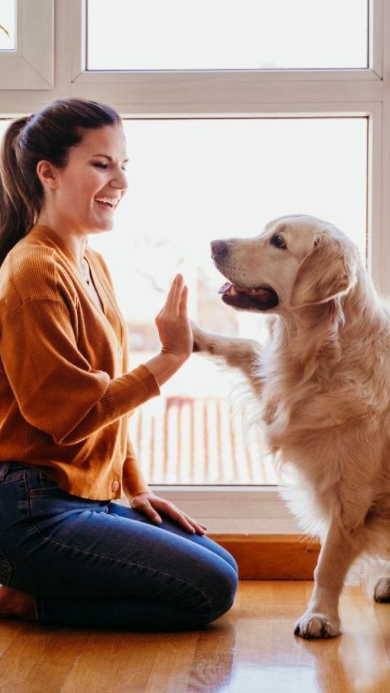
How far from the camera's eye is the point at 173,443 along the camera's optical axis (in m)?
2.71

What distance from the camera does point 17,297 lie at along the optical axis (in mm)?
1959

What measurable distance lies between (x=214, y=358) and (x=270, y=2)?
40.7 inches

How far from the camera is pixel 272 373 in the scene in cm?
220

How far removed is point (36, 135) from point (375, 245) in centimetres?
98

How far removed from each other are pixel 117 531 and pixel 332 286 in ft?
2.36

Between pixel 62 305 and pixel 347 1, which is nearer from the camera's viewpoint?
pixel 62 305

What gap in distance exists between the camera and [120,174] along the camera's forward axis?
7.01 feet

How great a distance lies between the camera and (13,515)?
6.60ft

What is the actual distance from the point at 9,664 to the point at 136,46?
1669 millimetres

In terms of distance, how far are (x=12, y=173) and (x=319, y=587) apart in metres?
1.19

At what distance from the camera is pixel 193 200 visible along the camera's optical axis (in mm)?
2671

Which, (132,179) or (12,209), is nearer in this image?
(12,209)

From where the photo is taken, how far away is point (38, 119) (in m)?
2.10

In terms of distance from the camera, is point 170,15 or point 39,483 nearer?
point 39,483

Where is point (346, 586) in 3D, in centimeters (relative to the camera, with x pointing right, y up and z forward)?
(41, -65, 250)

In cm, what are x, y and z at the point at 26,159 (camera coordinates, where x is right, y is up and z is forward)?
(-39, 43, 211)

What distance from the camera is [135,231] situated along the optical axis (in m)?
2.69

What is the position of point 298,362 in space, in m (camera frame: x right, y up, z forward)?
(0.24, -0.04, 2.12)

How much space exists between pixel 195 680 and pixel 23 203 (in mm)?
1133

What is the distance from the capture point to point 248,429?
7.67ft
